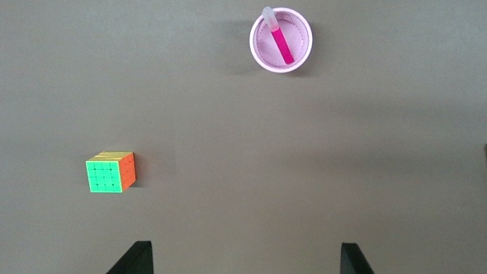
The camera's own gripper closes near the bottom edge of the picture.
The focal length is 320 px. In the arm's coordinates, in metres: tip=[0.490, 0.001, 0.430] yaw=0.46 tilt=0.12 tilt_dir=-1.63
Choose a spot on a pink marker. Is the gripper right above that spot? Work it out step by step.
Pink marker: pixel (268, 14)
Going straight down, the gripper lands at: (274, 131)
Gap right in the picture ~ -0.002 m
Gap up in the picture ~ 0.179 m
Picture right, in the arm's axes = (cos(yaw), sin(yaw)) = (cos(0.46), sin(0.46)) = (0.896, 0.444)
Picture up, in the arm's axes = (-sin(yaw), cos(yaw)) = (-0.444, 0.896)
Move = gap right * picture right + gap up * picture up = -0.002 * (0.896, 0.444) + 0.179 * (-0.444, 0.896) = (-0.081, 0.159) m
Goal = tip + move = (0.490, 0.001) + (-0.081, 0.159) = (0.409, 0.160) m
Length of the move = sqrt((-0.081)**2 + 0.159**2) = 0.178 m
Lined up (within 0.02 m)? 0.178 >= 0.02, so no
